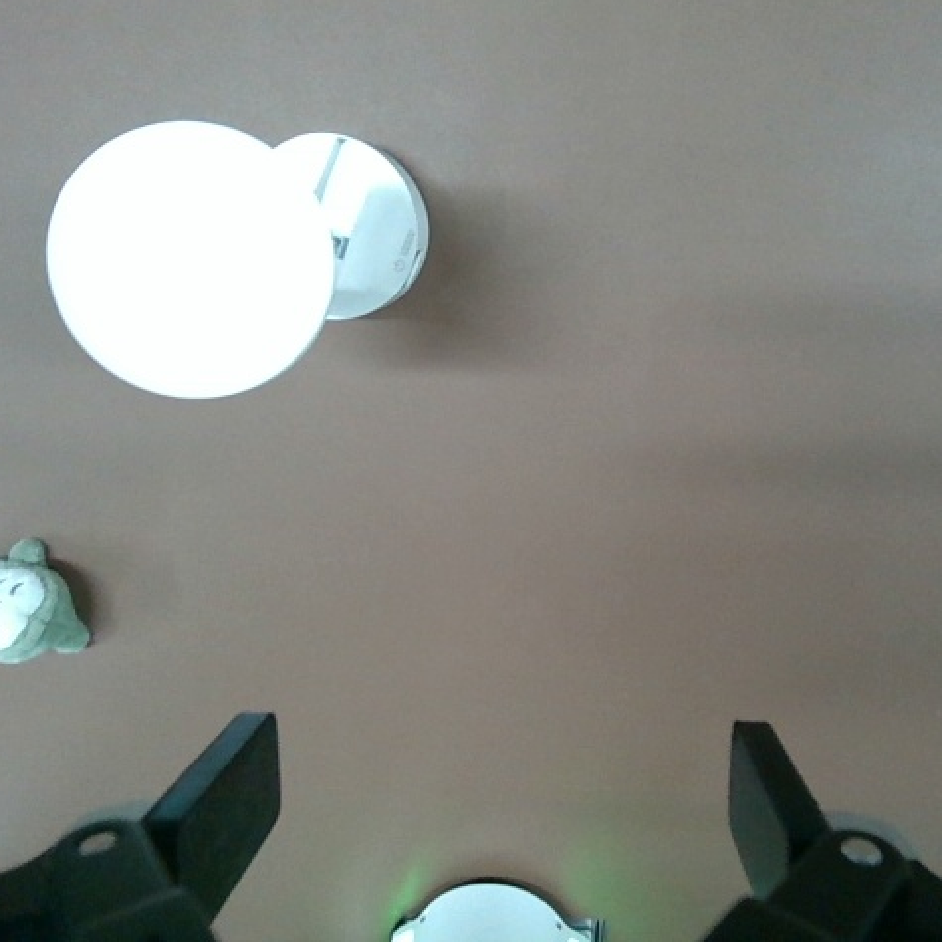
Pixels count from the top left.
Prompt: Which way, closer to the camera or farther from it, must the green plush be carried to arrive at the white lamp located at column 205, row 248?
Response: closer

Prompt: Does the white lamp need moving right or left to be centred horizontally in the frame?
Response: right

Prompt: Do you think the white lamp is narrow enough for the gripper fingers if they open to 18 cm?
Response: Yes

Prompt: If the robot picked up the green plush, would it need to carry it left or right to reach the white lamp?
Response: right

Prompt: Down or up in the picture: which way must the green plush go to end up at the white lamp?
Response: up

